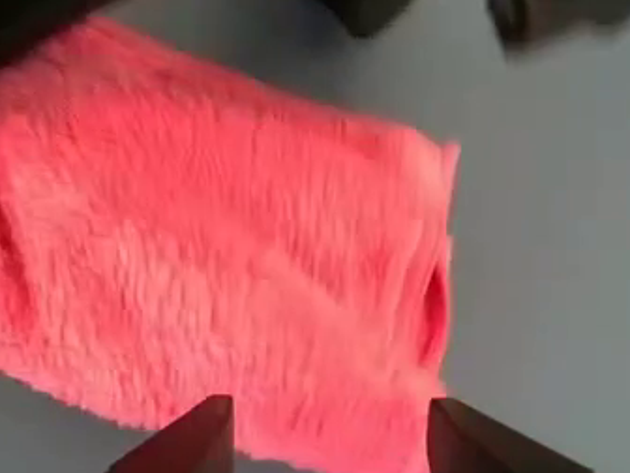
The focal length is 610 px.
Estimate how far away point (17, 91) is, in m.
0.123
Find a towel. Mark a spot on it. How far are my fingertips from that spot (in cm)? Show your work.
Where the fingertips would meet: at (327, 423), depth: about 10.9 cm
Towel: at (160, 229), depth: about 12.5 cm
Forward = object depth - fingertip depth = 12.5 - 10.9 = 1.6 cm
Right of the fingertips: about -3.3 cm
Down from the fingertips: about -3.7 cm
Straight-line distance = sqrt(forward^2 + right^2 + down^2) = sqrt(1.6^2 + (-3.3)^2 + (-3.7)^2) = 5.2 cm
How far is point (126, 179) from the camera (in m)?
0.126
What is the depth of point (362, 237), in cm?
13.9
